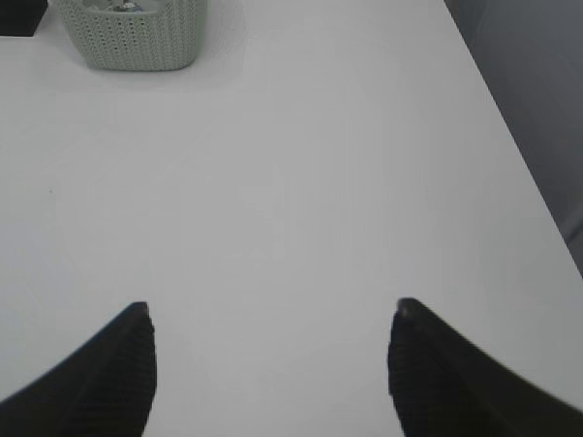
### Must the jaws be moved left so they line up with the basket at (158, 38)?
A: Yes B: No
A

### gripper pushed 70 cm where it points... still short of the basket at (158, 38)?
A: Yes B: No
B

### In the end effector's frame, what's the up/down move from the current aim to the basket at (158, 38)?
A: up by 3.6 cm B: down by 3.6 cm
A

